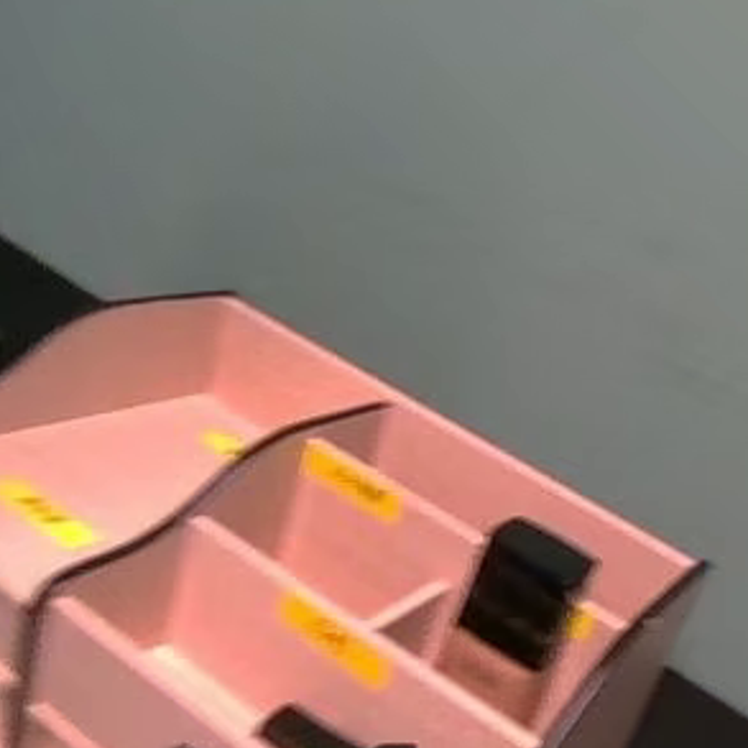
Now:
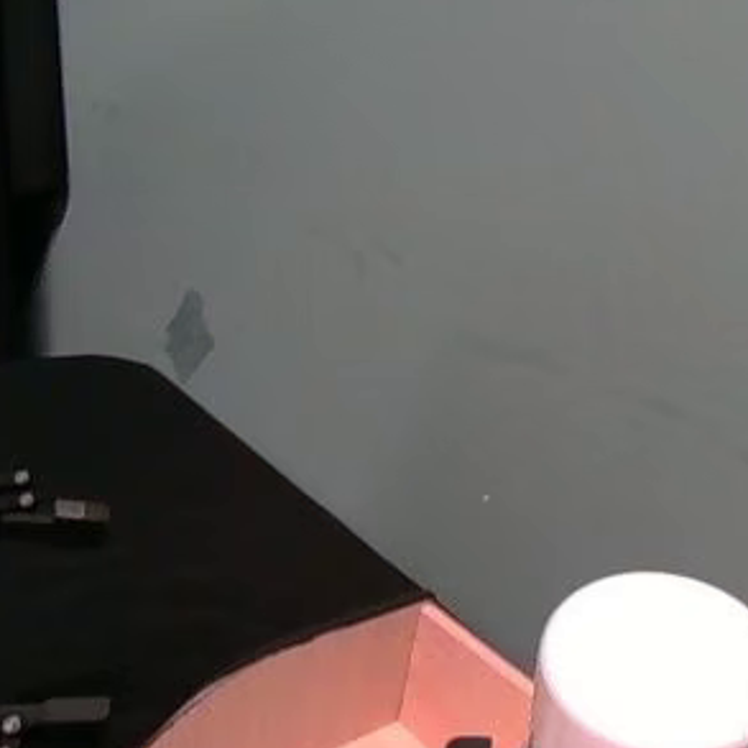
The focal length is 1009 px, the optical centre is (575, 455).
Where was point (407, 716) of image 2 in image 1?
[216, 385]
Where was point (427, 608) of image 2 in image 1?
[233, 302]
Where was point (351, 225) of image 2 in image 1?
[140, 49]
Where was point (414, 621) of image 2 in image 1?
[223, 310]
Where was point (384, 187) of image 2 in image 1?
[173, 16]
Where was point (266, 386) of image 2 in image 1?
[51, 199]
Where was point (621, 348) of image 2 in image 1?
[377, 151]
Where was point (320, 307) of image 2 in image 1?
[108, 124]
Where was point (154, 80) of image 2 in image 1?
out of view
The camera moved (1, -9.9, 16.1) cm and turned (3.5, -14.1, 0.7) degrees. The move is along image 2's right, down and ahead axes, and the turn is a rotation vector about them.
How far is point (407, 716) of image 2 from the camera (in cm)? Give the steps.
Match in image 1: (216, 385)
Lens distortion: small
Corrected for the turn = (216, 385) rotated by (-3.5, 14.1, -0.7) degrees = (478, 452)
Shift in y = 452 - 716 = -264 px
Pixels from centre = 452 - 455 = -3 px
Depth = (focal length × move down - pixels from centre × move ahead) / shift = (1009 × (-9.9) - (-3) × 16.1) / (-264) = (-9989.1 - (-48.3)) / (-264) = -9940.8 / (-264) = 37.7 cm
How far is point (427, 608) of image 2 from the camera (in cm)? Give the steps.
Match in image 1: (233, 302)
Lens distortion: small
Corrected for the turn = (233, 302) rotated by (-3.5, 14.1, -0.7) degrees = (494, 373)
Shift in y = 373 - 608 = -235 px
Pixels from centre = 373 - 455 = -82 px
Depth = (focal length × move down - pixels from centre × move ahead) / shift = (1009 × (-9.9) - (-82) × 16.1) / (-235) = (-9989.1 - (-1320.2)) / (-235) = -8668.9 / (-235) = 36.9 cm
